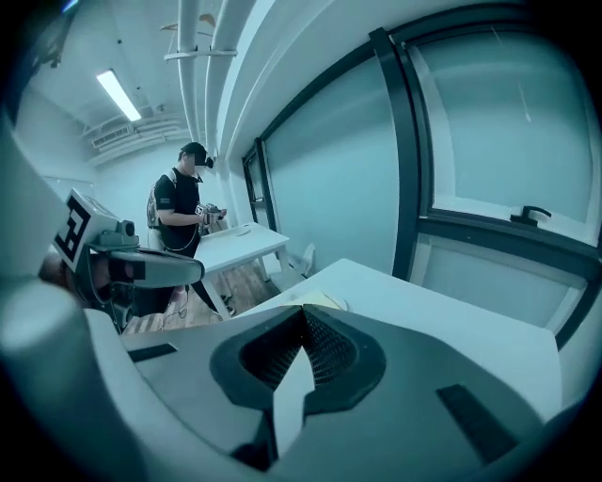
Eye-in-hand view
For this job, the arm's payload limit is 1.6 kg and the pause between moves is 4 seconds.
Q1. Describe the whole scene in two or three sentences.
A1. The view is a blue-tinted fisheye image of a room with white tables, dark-framed windows along the right and pipes under the ceiling. A person in a dark cap and dark clothes, wearing a backpack, stands by a table and looks down at something in their hands. Parts of a gripper fill the foreground, and a black-and-white square marker is on the equipment at the left.

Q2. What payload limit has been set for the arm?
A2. The arm's payload limit is 1.6 kg.

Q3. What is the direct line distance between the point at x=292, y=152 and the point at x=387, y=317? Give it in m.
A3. 1.356m

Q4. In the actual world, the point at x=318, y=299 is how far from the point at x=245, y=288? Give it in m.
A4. 1.576m

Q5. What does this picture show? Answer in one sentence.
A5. A wide-angle view past a gripper shows a bright room with white tables, large windows and a person in dark clothes standing and holding a device.

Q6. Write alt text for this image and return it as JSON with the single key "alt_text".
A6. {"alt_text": "Fisheye view over a gripper of a room with white tables, dark-framed windows and a standing person wearing a cap and backpack."}

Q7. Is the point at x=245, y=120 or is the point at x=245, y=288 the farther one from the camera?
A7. the point at x=245, y=288

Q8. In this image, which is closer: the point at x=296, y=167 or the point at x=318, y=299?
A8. the point at x=318, y=299

